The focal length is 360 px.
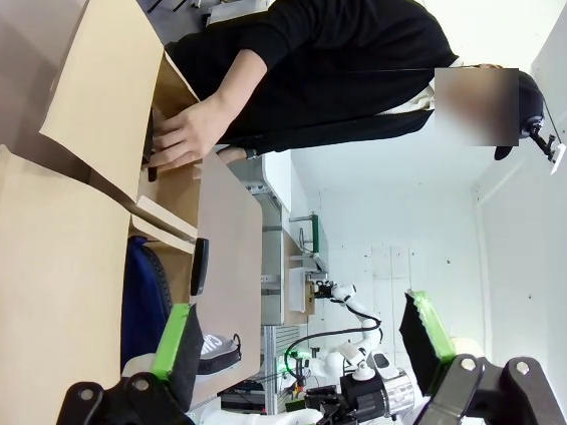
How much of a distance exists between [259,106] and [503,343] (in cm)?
294.4

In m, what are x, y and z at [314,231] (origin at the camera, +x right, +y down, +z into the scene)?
(0.195, 0.116, 2.270)

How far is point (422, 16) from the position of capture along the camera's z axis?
0.690 meters

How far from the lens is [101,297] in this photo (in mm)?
335

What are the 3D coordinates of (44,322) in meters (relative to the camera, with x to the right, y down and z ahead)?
(-0.198, 0.091, 0.246)

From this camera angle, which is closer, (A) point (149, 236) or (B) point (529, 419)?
(B) point (529, 419)

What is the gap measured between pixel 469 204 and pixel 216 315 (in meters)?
3.140

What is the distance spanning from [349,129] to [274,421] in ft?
2.712

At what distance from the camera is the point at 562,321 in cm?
174.7

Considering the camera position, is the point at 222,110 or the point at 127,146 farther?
the point at 222,110

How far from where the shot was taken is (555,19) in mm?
1621

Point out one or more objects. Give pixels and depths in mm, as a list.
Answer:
- box (92,97): 307 mm

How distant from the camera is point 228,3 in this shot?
7.912 feet

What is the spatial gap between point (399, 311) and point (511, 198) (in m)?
1.410

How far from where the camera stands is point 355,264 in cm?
336.7

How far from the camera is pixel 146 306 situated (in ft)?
1.320

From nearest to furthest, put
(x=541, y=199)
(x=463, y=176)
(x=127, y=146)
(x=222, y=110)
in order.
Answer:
1. (x=127, y=146)
2. (x=222, y=110)
3. (x=541, y=199)
4. (x=463, y=176)

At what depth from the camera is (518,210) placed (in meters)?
2.408
